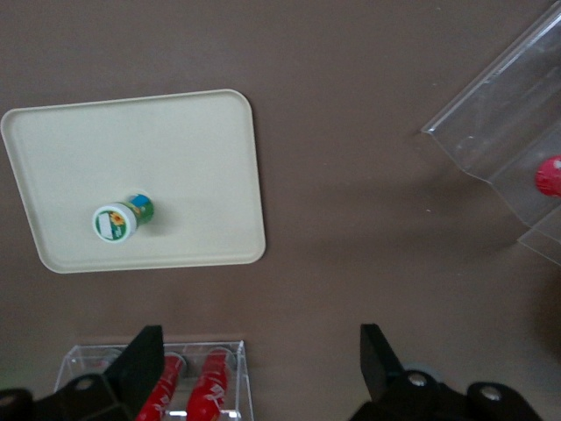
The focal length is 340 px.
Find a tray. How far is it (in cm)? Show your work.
Pixel: (193, 149)
Opposite edges: (21, 196), (258, 174)
Span in the image = √((258 - 21)² + (196 - 174)²) = 238 px
Physical span ≈ 38.6 cm
Distance from the camera = focal length · physical span / span in the image = 340 · 38.6 / 238 = 55.1 cm
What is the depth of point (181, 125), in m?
0.50
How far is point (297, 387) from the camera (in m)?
0.62
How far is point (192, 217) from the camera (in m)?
0.54
